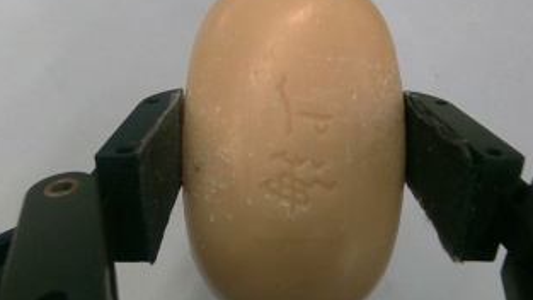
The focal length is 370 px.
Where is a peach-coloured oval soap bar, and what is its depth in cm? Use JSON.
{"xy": [295, 116], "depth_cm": 8.1}
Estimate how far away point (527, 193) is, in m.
0.07
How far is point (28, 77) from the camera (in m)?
0.18
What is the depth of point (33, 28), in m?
0.19
